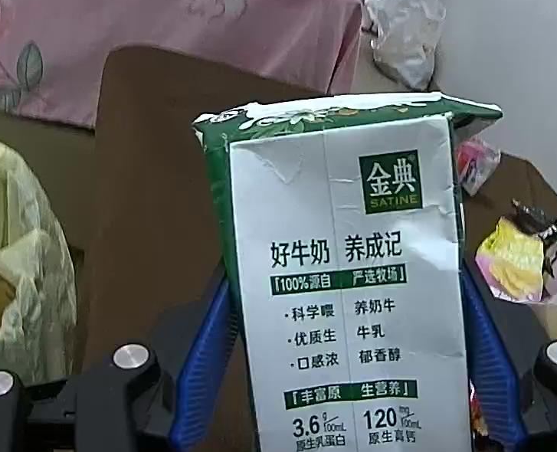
> Let me know the depth of the upright green-and-white milk carton near column 356, row 353. (in inches) Tell me briefly.
Around 3.9 inches.
> Is pixel column 132, row 327 or is pixel column 32, row 214 the farther one from the camera? Answer in a sentence.
It's pixel column 32, row 214.
> Is pixel column 480, row 188 at less than 36 inches from the camera? (yes/no)
yes
> Quick one: pixel column 285, row 373 nearer the lens than pixel column 208, row 80? (yes/no)
yes
> Say how far pixel column 480, row 188 is from the upright green-and-white milk carton near column 356, row 353. (in inches) Tell me briefly.
About 17.0 inches.
> Pixel column 50, row 253 is how far from the camera in inches? Tell me briefly.
Roughly 10.1 inches from the viewpoint.
> In this picture, how far from the camera is pixel column 73, row 145 in inches? Tell me briefly.
Maybe 24.4 inches.
> So how far is pixel column 73, row 145 from pixel column 285, row 373 in inches? Tell me briefly.
About 24.2 inches, straight-line.
